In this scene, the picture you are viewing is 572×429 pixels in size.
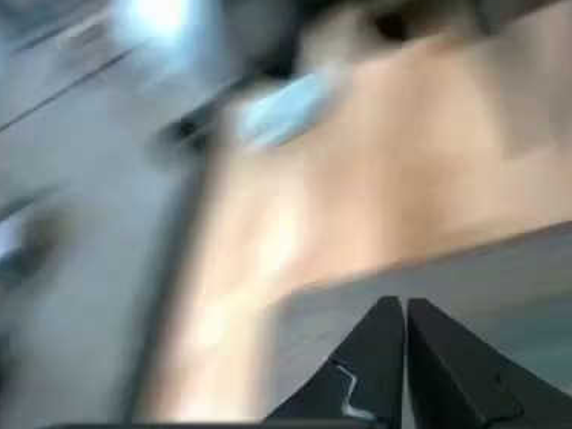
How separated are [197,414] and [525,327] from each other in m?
0.270

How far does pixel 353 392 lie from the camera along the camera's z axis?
2.50 inches

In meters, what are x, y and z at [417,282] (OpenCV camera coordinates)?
(0.089, 0.046, 0.325)

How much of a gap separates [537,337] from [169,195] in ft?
7.622

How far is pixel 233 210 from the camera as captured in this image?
514 mm

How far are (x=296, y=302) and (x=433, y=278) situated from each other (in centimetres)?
11.9

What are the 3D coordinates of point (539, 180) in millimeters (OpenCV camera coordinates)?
(163, -23, 301)

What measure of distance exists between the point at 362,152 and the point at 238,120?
0.198 m

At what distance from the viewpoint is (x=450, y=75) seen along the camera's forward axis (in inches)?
15.74

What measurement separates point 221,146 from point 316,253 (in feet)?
0.778

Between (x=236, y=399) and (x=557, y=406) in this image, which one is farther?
(x=236, y=399)

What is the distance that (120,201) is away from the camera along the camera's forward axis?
8.673 ft

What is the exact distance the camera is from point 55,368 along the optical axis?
2.203m

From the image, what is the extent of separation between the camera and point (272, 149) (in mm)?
522

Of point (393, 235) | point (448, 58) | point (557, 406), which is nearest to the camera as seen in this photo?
point (557, 406)

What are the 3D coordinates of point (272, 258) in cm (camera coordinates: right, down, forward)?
(-1.1, 3.9, 44.1)

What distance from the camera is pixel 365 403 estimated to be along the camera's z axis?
61mm

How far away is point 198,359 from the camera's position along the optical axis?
1.449 feet

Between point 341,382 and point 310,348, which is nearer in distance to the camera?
point 341,382

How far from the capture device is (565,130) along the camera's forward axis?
30.5 cm

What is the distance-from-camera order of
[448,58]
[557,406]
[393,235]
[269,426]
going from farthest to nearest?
[448,58] → [393,235] → [557,406] → [269,426]

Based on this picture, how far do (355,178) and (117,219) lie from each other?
91.18 inches

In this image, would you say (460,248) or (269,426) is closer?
(269,426)
